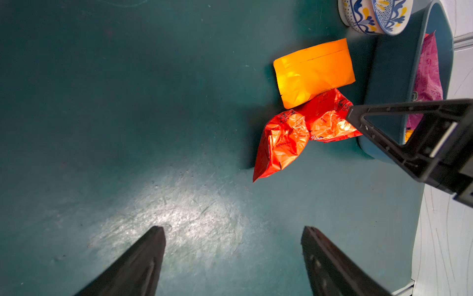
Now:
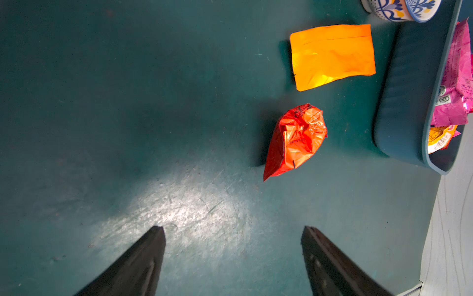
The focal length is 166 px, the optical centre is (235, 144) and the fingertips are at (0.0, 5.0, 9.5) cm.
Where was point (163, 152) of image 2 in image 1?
[158, 156]
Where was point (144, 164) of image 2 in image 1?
[140, 168]
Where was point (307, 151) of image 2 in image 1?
[292, 154]
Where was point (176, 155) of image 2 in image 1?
[170, 159]
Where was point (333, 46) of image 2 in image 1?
[314, 65]
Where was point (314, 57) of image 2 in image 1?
[297, 78]
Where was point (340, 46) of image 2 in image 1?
[320, 64]
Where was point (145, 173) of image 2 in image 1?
[141, 176]
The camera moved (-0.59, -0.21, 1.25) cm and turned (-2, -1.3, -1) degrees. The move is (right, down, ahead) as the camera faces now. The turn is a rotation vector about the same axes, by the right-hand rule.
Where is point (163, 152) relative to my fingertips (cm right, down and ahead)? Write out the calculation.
Same point in image 1: (158, 156)
Lens distortion: small
Corrected for the turn = (158, 156) rotated by (2, 1.3, 1) degrees = (163, 149)
Parallax in y = 149 - 152 = -3 px, too small to triangulate
Depth ≈ 13.3 cm
Right of the camera = (x - centre x) * depth / focal length = (163 - 235) * 13.3 / 166 = -5.8 cm
Down from the camera = (y - centre y) * depth / focal length = (152 - 144) * 13.3 / 166 = 0.6 cm
From the fingertips = (right, down, depth) - fingertips = (-5.8, 0.6, 13.3) - (0.0, 5.0, 9.5) = (-5.8, -4.4, 3.8) cm
Would closing now pinch that exact spot? no
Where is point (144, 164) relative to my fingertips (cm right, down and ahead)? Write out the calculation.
Same point in image 1: (140, 168)
Lens distortion: small
Corrected for the turn = (140, 168) rotated by (2, 1.3, 1) degrees = (145, 160)
Parallax in y = 160 - 164 = -4 px, too small to triangulate
Depth ≈ 12.8 cm
Right of the camera = (x - centre x) * depth / focal length = (144 - 235) * 12.8 / 166 = -7.0 cm
Down from the camera = (y - centre y) * depth / focal length = (164 - 144) * 12.8 / 166 = 1.5 cm
From the fingertips = (right, down, depth) - fingertips = (-7.0, 1.5, 12.8) - (0.0, 5.0, 9.5) = (-7.0, -3.5, 3.3) cm
Would closing now pinch that exact spot? no
